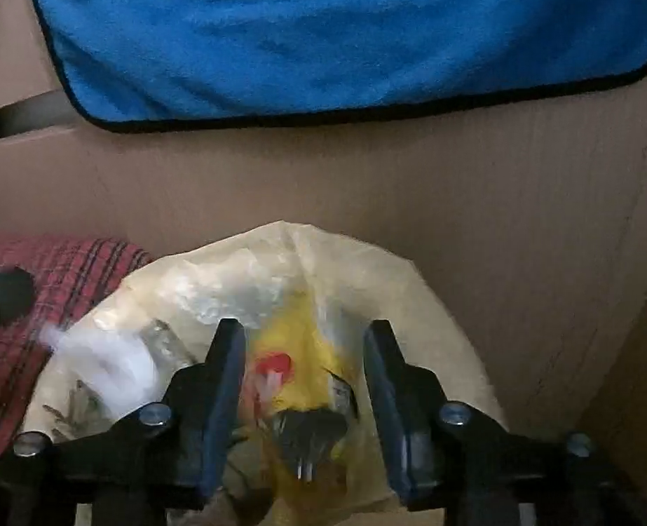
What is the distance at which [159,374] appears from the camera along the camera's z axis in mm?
253

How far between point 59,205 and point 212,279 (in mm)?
156

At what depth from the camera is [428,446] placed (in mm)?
71

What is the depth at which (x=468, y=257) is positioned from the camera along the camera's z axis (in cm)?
27.8

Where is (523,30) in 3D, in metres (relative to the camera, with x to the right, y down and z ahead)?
(0.098, -0.108, 0.167)

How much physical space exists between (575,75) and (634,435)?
0.32m

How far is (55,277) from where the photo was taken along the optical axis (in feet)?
0.91

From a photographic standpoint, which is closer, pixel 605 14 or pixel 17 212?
pixel 605 14

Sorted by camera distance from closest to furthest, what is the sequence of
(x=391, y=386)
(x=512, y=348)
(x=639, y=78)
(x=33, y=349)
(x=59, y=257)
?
(x=391, y=386), (x=639, y=78), (x=33, y=349), (x=59, y=257), (x=512, y=348)

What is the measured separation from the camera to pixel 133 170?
0.27 meters

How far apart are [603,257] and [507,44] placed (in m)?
0.18

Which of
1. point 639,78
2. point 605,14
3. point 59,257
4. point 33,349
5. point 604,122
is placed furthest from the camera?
point 59,257

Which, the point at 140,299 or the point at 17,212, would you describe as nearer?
the point at 140,299

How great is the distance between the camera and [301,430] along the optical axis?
199mm

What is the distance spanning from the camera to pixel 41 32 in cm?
19.0

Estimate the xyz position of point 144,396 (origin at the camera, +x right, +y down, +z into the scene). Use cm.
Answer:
(-10.6, 8.3, 23.7)

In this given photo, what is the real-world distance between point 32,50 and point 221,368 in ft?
0.86

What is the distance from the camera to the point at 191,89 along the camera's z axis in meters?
0.20

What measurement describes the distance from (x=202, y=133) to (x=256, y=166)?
0.04m

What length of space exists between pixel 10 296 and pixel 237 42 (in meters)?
0.16

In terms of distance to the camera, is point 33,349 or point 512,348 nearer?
point 33,349

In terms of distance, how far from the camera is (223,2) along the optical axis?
0.18m

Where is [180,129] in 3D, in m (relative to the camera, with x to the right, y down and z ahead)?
(-0.083, -0.077, 0.233)
